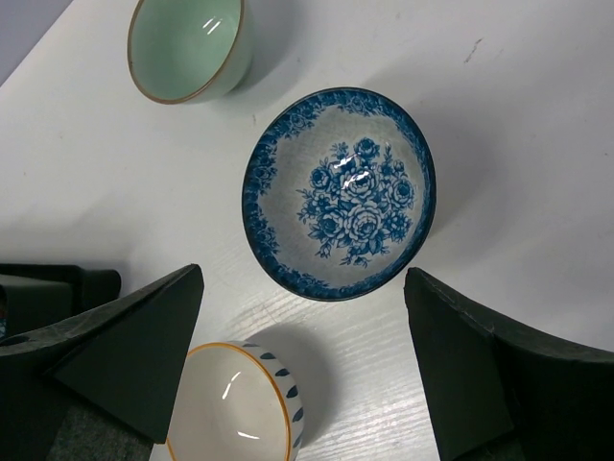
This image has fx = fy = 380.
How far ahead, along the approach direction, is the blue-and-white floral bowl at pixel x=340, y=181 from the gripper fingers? 107 millimetres
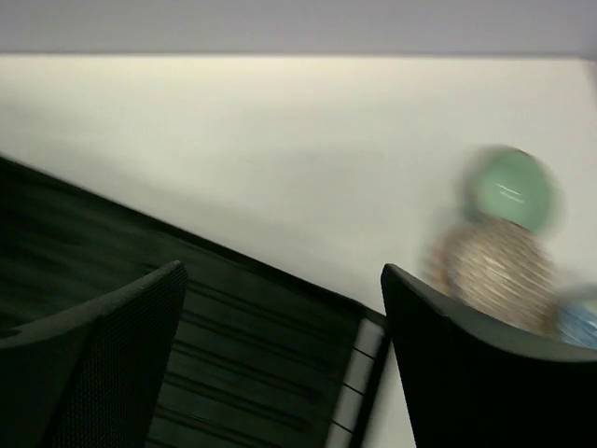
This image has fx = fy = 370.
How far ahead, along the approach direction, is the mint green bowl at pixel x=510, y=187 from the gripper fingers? 263 millimetres
